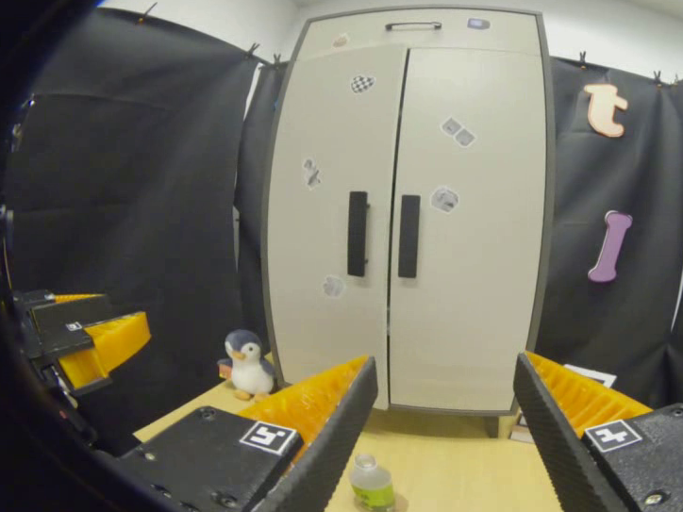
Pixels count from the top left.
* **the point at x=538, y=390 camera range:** 4 in
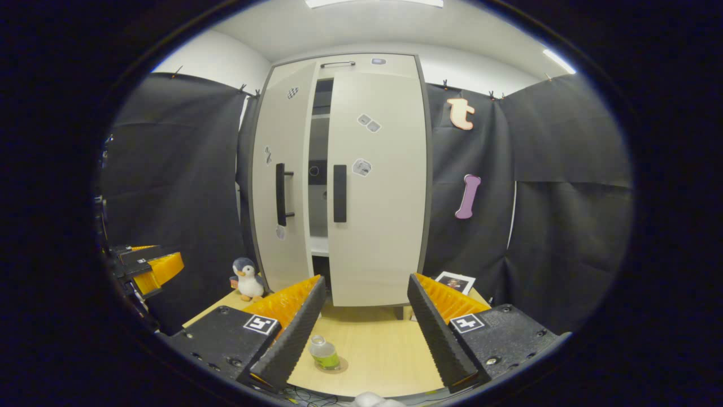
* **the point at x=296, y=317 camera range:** 3 in
